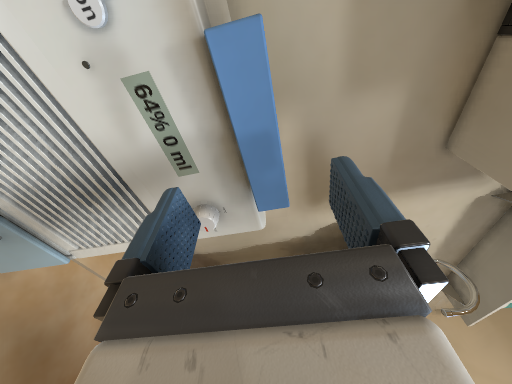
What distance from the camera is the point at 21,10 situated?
0.142m

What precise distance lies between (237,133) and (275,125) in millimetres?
34

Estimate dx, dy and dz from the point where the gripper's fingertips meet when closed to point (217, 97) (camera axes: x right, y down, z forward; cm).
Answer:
(-3.7, -9.1, 5.2)

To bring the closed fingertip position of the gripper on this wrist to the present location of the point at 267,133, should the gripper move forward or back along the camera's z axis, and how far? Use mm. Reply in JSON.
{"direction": "forward", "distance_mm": 44}

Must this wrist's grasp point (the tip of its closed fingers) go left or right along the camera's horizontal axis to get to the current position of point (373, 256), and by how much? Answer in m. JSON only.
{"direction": "right", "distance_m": 0.035}

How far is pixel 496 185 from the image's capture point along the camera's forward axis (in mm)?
629

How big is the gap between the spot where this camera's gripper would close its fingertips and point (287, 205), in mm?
112

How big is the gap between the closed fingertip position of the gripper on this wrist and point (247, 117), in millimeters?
74

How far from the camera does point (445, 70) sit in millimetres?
415

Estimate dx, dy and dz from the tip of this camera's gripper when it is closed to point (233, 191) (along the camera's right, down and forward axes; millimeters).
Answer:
(-31, -3, 128)

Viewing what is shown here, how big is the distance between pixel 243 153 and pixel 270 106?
0.050m

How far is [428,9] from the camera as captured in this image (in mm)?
352

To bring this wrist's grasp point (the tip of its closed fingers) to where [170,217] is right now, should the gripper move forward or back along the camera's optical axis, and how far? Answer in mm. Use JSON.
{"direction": "back", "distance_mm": 22}

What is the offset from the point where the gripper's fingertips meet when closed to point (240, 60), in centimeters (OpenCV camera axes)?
(-1.2, -9.6, 0.8)

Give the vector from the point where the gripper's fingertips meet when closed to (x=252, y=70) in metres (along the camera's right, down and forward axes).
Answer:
(-0.003, -0.091, 0.012)

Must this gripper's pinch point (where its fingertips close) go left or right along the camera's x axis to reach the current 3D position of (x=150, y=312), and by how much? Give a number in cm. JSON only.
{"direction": "left", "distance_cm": 3.4}

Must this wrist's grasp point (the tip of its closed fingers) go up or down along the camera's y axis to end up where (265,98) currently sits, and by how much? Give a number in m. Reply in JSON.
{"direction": "up", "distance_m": 0.077}

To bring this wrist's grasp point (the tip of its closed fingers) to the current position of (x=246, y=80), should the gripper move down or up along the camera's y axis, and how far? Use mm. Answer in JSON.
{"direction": "up", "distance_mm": 87}

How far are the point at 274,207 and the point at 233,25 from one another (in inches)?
6.81

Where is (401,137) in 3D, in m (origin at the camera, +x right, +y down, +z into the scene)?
(0.384, -0.144, 0.514)
